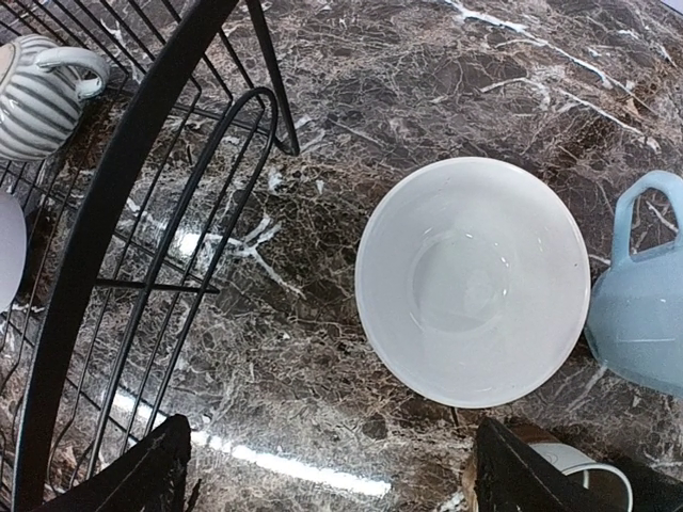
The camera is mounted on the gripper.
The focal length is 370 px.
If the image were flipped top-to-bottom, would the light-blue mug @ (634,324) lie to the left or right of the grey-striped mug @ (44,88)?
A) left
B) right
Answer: B
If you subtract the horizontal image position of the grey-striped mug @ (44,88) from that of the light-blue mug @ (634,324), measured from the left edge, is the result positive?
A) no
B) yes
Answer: B
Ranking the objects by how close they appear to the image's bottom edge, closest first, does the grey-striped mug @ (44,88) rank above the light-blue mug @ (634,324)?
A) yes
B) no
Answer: B
